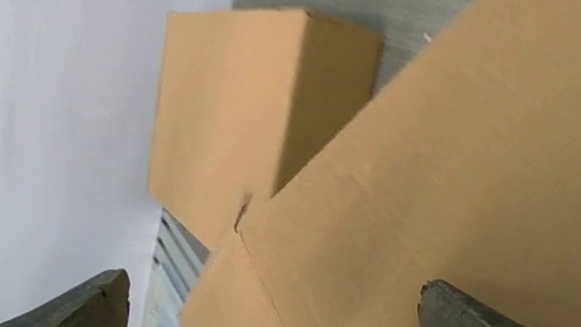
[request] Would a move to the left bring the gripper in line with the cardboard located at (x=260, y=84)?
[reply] yes
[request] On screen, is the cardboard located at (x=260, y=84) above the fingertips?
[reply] yes
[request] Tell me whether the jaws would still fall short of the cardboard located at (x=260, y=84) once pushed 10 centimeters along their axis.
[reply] yes
